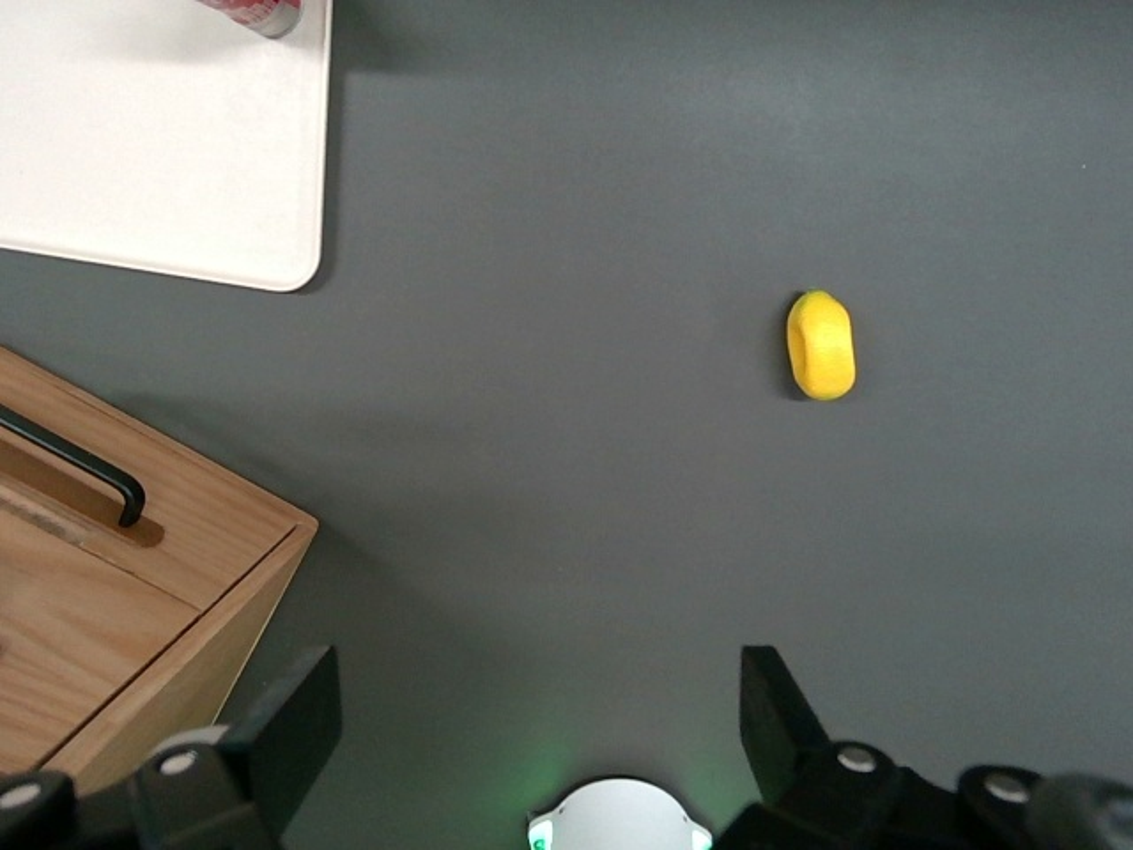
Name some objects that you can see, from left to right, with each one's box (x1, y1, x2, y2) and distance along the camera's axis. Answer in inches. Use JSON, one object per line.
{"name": "white tray", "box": [0, 0, 333, 290], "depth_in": 20.4}
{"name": "wooden box", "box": [0, 349, 317, 793], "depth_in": 15.5}
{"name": "yellow object", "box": [788, 290, 855, 400], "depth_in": 20.0}

